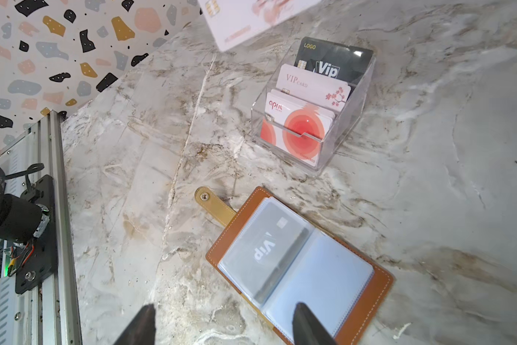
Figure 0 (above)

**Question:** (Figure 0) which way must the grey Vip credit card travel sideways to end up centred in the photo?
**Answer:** Left

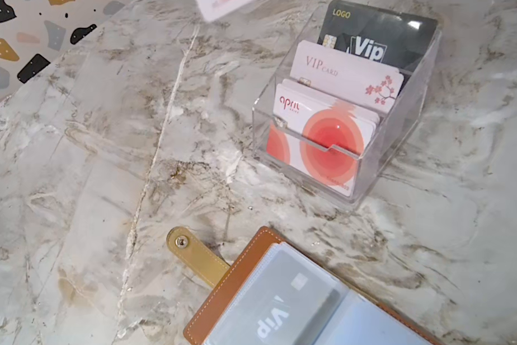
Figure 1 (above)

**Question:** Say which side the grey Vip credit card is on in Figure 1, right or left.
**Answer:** Right

